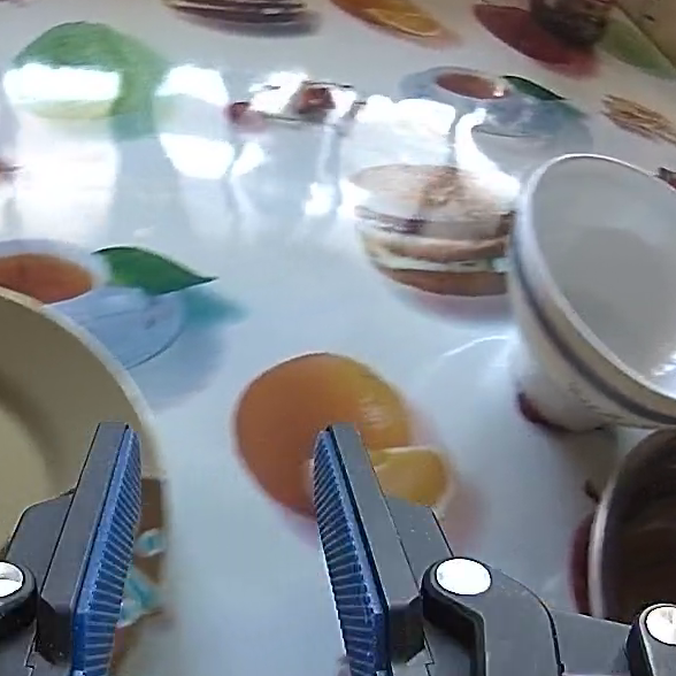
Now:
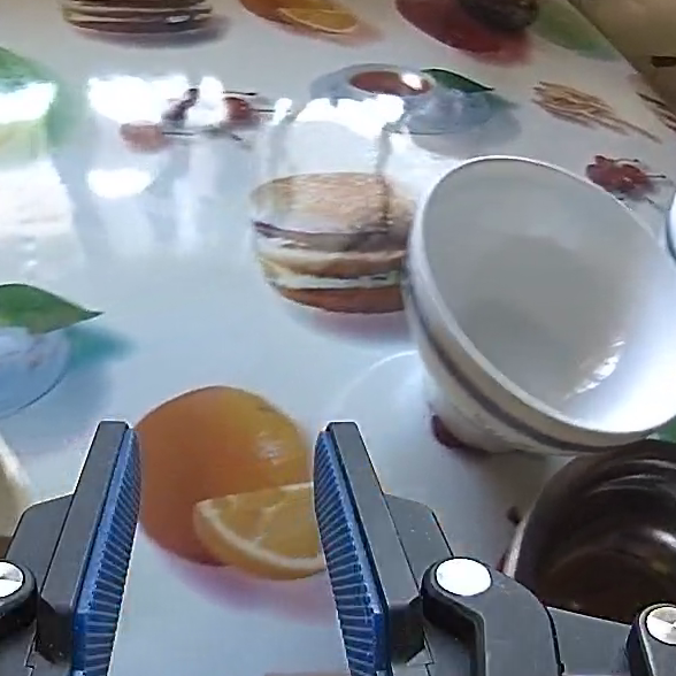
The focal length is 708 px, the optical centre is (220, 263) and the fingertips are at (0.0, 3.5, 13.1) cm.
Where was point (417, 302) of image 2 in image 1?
[524, 278]
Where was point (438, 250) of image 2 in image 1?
[542, 232]
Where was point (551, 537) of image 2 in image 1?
[631, 506]
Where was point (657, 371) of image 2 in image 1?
out of view
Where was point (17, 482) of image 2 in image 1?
[151, 428]
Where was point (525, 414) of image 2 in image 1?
[626, 386]
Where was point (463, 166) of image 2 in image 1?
[561, 160]
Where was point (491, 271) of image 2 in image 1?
[577, 260]
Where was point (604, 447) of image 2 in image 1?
out of view
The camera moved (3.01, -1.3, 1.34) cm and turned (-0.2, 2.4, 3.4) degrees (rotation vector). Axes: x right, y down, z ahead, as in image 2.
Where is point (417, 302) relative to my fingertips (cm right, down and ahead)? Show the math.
Match in image 1: (524, 278)
Lens distortion: too large to triangulate
Depth by eye ≈ 19.9 cm
Right of the camera ≈ 5.7 cm
Down from the camera ≈ 1.1 cm
Offset = (right, down, depth) - fingertips = (5.7, 1.1, 19.9) - (0.0, 3.5, 13.1) = (5.7, -2.4, 6.8) cm
Between the fingers? no
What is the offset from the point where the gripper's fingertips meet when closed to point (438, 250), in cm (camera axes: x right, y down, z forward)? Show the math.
Match in image 1: (542, 232)
Lens distortion: too large to triangulate
Depth by eye ≈ 22.0 cm
Right of the camera ≈ 7.0 cm
Down from the camera ≈ -0.4 cm
Offset = (right, down, depth) - fingertips = (7.0, -0.4, 22.0) - (0.0, 3.5, 13.1) = (7.0, -3.9, 8.9) cm
Between the fingers? no
